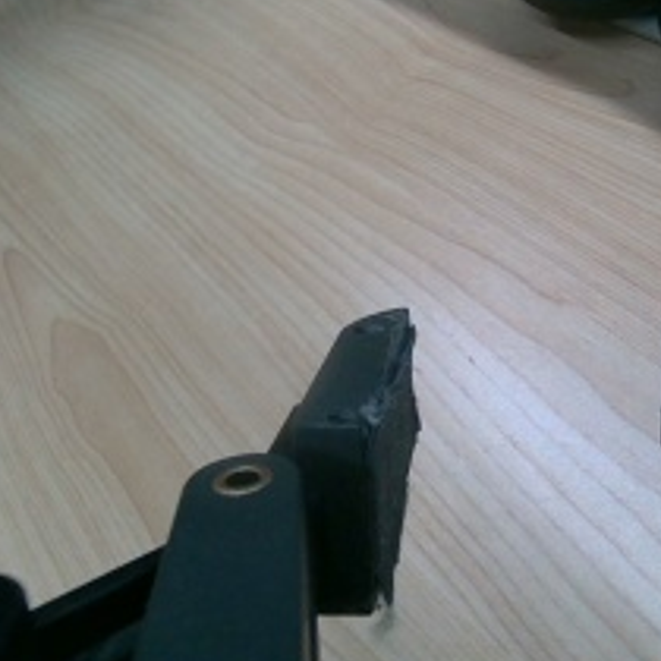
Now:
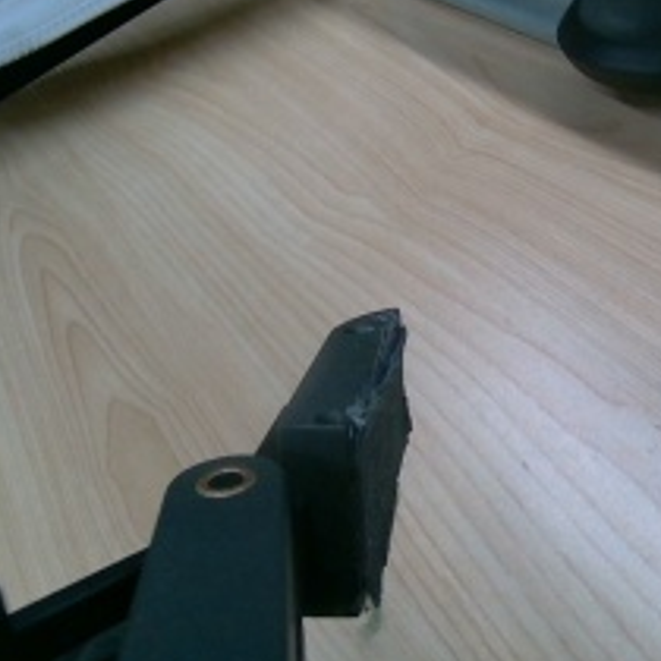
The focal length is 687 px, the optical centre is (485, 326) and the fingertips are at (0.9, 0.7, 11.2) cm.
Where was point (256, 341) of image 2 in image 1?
[204, 259]
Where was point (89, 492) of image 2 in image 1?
[35, 406]
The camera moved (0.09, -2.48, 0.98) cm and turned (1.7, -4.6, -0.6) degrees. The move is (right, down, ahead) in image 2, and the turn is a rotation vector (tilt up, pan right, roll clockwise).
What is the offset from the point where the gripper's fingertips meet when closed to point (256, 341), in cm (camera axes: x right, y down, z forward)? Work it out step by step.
Match in image 1: (204, 259)
Lens distortion: small
With the camera's turn undone = (204, 259) rotated by (-1.7, 4.6, 0.6) degrees = (268, 279)
Disparity in y = 279 - 341 = -62 px
Pixels from centre = 279 - 326 = -47 px
Depth = (focal length * move down - pixels from centre * move ahead) / disparity = (687 * (-2.48) - (-47) * 0.98) / (-62) = (-1703.76 - (-46.06)) / (-62) = -1657.7 / (-62) = 26.7 cm
Right of the camera = (x - centre x) * depth / focal length = (256 - 485) * 26.7 / 687 = -8.9 cm
Down from the camera = (y - centre y) * depth / focal length = (341 - 326) * 26.7 / 687 = 0.6 cm
From the fingertips = (right, down, depth) - fingertips = (-8.9, 0.6, 26.7) - (0.9, 0.7, 11.2) = (-9.8, -0.1, 15.5) cm
Is that point where the fingertips would close? no
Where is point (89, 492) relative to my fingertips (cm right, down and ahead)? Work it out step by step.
Match in image 1: (35, 406)
Lens distortion: small
With the camera's turn undone = (35, 406) rotated by (-1.7, 4.6, 0.6) degrees = (108, 418)
Disparity in y = 418 - 492 = -74 px
Pixels from centre = 418 - 326 = 92 px
Depth = (focal length * move down - pixels from centre * move ahead) / disparity = (687 * (-2.48) - 92 * 0.98) / (-74) = (-1703.76 - 90.16) / (-74) = -1793.92 / (-74) = 24.2 cm
Right of the camera ≈ -14.1 cm
Down from the camera ≈ 5.9 cm
From the fingertips = (right, down, depth) - fingertips = (-14.1, 5.9, 24.2) - (0.9, 0.7, 11.2) = (-15.0, 5.2, 13.0) cm
Is that point where the fingertips would close? no
